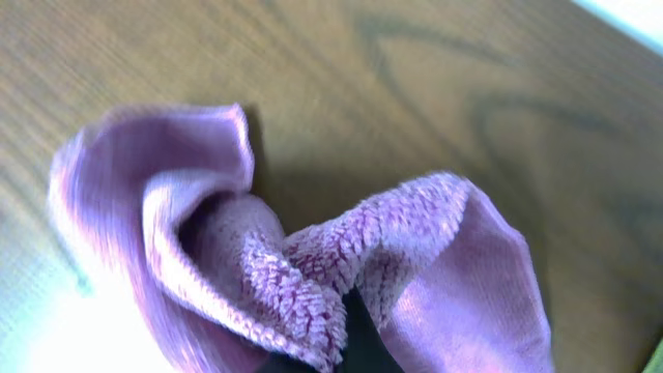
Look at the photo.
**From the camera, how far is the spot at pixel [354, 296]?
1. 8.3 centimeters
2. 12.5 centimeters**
1

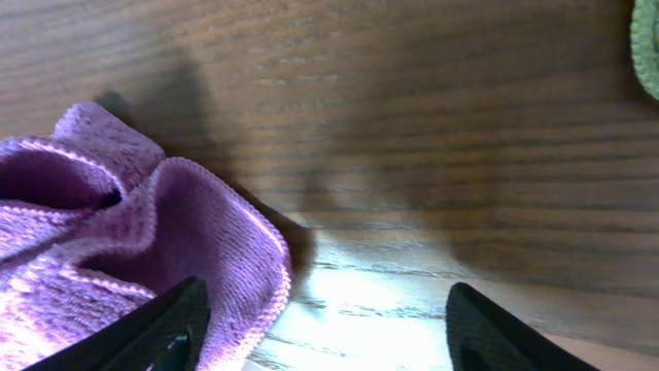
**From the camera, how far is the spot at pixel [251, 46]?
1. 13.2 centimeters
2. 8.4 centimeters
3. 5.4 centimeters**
1

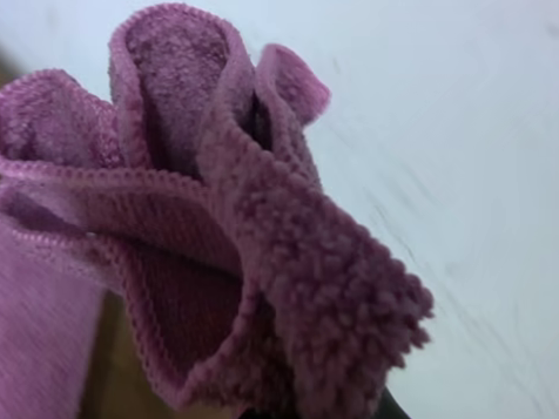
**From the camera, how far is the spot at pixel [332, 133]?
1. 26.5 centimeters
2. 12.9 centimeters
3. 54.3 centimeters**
1

